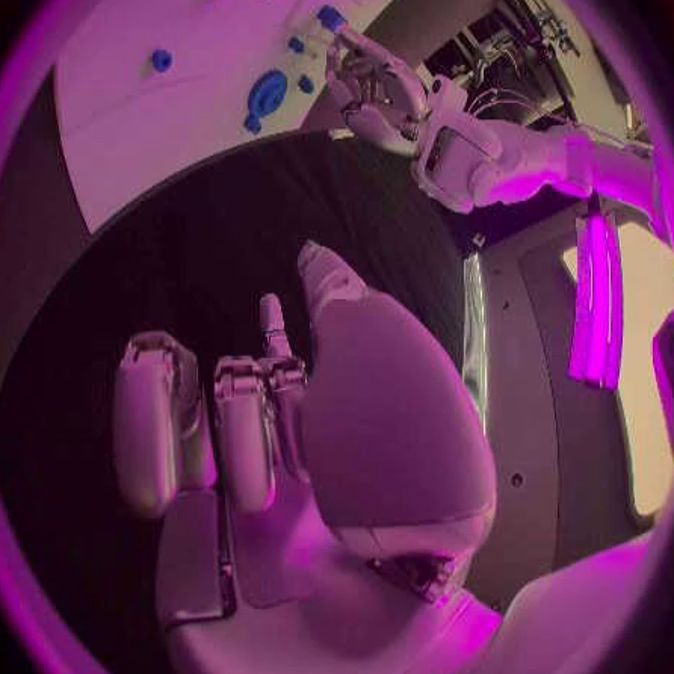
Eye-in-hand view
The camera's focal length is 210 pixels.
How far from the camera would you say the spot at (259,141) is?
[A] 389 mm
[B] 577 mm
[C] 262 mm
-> [C]
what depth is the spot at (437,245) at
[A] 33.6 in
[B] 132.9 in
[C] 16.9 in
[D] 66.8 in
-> [D]
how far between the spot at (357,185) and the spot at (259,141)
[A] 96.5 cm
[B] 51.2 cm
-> [A]
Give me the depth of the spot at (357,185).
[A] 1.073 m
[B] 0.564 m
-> [A]
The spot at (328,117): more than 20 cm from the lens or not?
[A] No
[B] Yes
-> [B]
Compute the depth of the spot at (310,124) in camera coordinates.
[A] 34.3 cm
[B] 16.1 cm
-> [A]
